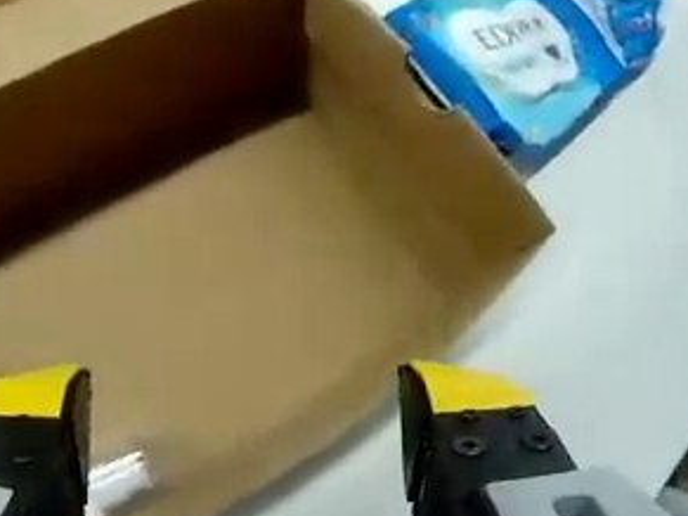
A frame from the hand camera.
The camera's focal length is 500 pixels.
Distance from camera to the open brown cardboard shoe box at (114, 214) minus distance to the spot at (60, 465): what is it, in cm? Number only.
14.7
Work out how far the spot at (265, 505) is from the camera's viewpoint. Give it in cm. Number only.
20.5
Can you tell me whether the spot at (20, 188) or the spot at (377, 133) is closer to the camera?
spot at (20, 188)
How far would I have to move to get from the open brown cardboard shoe box at (114, 214) to the spot at (570, 242) in a straight line, in cm? Number only.
26.3
I wonder if the spot at (247, 117) is further away from the camera than the spot at (570, 242). (yes/no)
No
